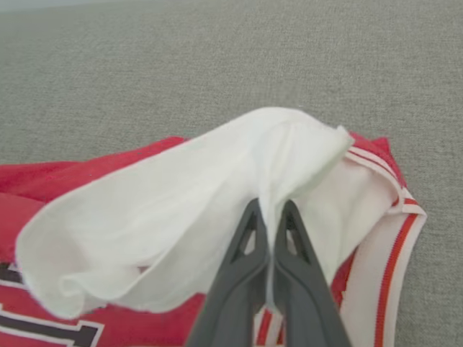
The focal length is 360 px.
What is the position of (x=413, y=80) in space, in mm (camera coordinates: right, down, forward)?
(108, -55, 197)

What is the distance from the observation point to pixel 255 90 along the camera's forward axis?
22.1cm

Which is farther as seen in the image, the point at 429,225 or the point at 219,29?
the point at 219,29

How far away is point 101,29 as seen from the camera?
12.17 inches

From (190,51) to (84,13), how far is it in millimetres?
148

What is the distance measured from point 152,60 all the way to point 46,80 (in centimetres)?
8.5

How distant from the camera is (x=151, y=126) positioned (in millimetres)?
225

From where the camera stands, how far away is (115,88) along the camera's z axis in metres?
0.255

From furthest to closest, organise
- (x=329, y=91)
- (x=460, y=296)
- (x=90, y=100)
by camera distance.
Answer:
(x=90, y=100)
(x=329, y=91)
(x=460, y=296)

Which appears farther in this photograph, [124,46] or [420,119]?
[124,46]

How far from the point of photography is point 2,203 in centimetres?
17.2

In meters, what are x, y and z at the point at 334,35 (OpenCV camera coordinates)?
(0.070, -0.096, 0.233)

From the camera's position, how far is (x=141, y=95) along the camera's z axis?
0.798 feet

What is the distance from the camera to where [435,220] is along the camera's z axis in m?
0.154

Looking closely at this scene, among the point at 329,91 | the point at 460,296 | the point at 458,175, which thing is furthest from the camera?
the point at 329,91

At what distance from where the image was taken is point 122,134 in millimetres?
227

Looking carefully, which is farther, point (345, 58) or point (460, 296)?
point (345, 58)

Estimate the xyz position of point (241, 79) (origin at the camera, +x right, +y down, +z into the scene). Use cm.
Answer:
(0.7, -6.1, 23.0)

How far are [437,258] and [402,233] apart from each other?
1.8 cm

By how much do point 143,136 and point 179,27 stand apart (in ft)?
0.362

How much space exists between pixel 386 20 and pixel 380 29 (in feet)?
0.036

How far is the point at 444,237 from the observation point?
0.150m

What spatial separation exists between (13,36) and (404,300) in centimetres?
38.7
